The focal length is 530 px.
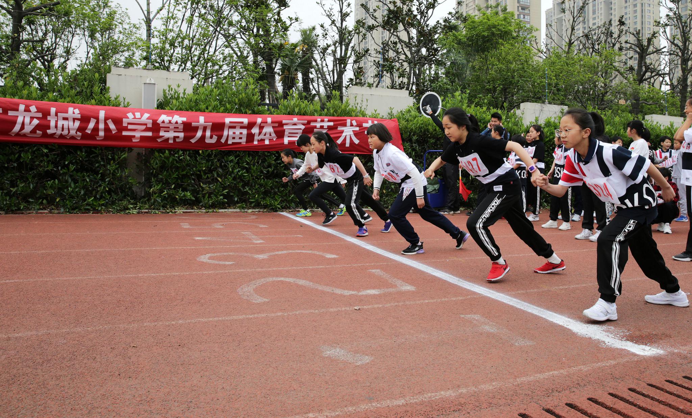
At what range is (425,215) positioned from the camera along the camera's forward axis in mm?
7293

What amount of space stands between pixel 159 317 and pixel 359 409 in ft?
7.02

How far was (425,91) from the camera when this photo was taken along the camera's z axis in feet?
94.5

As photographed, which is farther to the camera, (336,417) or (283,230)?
(283,230)

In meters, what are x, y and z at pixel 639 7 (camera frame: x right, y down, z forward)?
(42.52, -29.14, 76.75)

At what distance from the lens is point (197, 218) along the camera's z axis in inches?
408

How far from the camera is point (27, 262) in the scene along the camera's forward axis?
6039 mm

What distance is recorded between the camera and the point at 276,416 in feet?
8.50

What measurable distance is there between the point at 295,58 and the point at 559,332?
88.4ft

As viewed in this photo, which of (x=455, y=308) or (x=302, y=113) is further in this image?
(x=302, y=113)

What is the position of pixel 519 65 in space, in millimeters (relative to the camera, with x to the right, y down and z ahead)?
(9758, -8064, 29812)

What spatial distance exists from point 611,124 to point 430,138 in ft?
23.5

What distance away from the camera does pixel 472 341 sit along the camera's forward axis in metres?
3.70

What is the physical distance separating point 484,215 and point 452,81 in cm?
2696

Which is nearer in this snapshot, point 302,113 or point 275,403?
point 275,403

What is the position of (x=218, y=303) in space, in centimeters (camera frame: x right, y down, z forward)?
(-111, 82, 459)

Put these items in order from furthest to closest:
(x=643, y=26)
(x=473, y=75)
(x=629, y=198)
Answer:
(x=643, y=26) > (x=473, y=75) > (x=629, y=198)

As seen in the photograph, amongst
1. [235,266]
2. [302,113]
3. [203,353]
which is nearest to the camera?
[203,353]

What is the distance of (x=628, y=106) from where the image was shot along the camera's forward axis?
1176 inches

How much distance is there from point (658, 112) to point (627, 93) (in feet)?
20.9

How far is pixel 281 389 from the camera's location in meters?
2.90

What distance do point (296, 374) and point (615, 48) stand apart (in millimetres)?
61631

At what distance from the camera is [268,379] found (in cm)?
302
